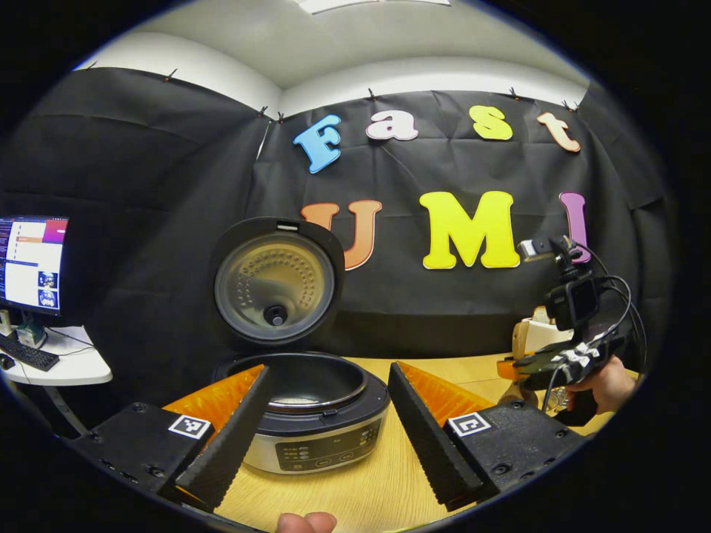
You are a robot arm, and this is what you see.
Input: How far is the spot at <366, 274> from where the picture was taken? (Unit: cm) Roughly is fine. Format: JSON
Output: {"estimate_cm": 77}
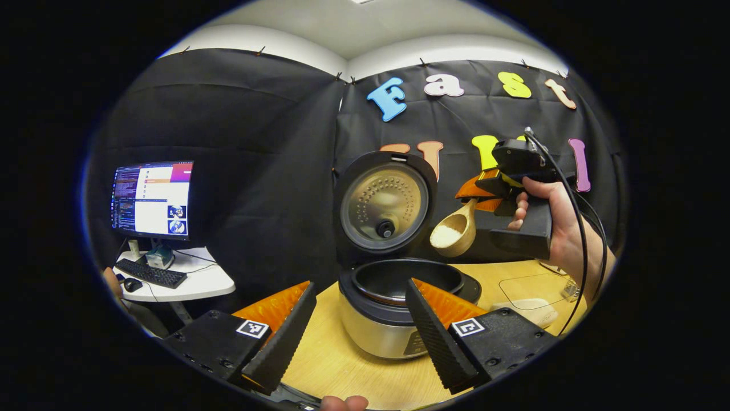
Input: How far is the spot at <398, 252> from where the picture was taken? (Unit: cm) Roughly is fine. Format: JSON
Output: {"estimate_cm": 39}
